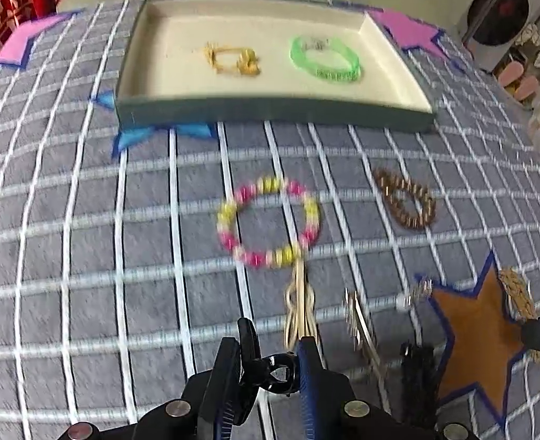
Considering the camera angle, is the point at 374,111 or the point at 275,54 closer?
the point at 374,111

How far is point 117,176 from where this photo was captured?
0.222m

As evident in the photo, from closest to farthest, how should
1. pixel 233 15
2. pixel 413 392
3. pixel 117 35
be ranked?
pixel 413 392
pixel 117 35
pixel 233 15

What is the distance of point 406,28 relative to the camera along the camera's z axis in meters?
0.450

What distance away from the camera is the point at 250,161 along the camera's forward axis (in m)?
0.246

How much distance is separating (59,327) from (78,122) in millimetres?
176

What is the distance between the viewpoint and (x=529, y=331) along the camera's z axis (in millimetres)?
149

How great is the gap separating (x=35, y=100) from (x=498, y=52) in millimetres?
2330

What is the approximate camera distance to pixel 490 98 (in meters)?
0.406

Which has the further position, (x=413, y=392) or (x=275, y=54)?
(x=275, y=54)

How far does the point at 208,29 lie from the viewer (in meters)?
0.330

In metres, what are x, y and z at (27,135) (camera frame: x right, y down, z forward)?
(-0.219, -0.086, 0.228)

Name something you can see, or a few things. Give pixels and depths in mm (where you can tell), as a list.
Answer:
- green translucent bangle [326,59]
- grey checked cloth [55,246]: 188 mm
- brown beaded bracelet [407,204]

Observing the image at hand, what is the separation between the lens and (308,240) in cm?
21.8

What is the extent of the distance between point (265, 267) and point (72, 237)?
0.444ft

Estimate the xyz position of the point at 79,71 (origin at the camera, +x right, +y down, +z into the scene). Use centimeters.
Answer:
(-19.9, -16.4, 27.5)

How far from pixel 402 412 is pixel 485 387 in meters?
0.086

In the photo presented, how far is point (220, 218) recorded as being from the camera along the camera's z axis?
0.693 ft
